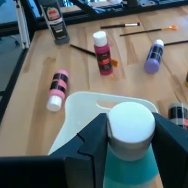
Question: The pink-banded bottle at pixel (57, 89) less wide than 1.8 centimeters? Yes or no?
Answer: no

